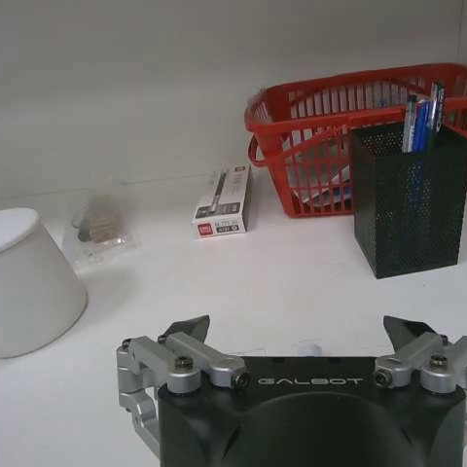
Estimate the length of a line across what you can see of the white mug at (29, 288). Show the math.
True span ≈ 12.0 cm
Edges: (29, 208), (29, 352)
Span in the image = 352 - 208 = 144 px
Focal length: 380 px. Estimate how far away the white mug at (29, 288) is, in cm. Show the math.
Depth = focal length * true span / span in the image = 380 * 12.0 / 144 = 31.7 cm
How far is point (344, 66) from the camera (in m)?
0.487
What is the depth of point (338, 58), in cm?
48.2
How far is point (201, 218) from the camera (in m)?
0.418
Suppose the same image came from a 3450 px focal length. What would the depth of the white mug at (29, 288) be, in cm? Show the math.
Depth = focal length * true span / span in the image = 3450 * 12.0 / 144 = 287.5 cm
